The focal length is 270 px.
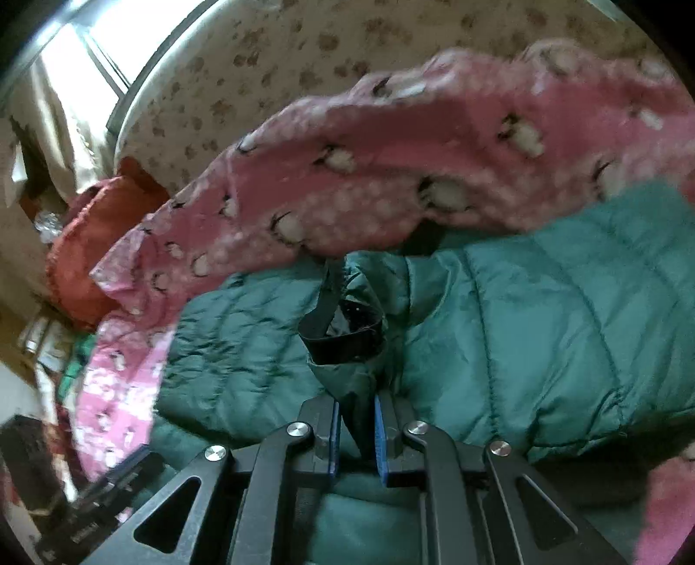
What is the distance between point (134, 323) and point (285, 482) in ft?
1.938

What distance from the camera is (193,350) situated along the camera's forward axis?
0.801 feet

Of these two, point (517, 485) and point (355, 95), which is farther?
point (355, 95)

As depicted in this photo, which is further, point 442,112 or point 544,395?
point 442,112

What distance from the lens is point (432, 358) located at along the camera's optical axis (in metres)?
0.123

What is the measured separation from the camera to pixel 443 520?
0.041 metres

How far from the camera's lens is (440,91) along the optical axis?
16.0cm

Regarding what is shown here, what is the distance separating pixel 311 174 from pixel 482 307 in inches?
9.10

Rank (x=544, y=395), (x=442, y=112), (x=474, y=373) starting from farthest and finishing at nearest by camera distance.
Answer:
(x=442, y=112) → (x=474, y=373) → (x=544, y=395)

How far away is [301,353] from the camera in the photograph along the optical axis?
0.181m

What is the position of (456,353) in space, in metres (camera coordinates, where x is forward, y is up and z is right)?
(0.118, -0.021, 0.050)

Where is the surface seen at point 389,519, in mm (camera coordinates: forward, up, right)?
(106, -109, 20)

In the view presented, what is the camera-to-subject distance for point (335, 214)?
283 mm

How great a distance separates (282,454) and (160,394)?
0.866 feet

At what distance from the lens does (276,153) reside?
0.260 m

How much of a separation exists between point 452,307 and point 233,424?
0.161 m

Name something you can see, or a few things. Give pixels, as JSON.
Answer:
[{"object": "orange-red cushion", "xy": [91, 243]}]

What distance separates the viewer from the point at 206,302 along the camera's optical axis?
0.293 metres
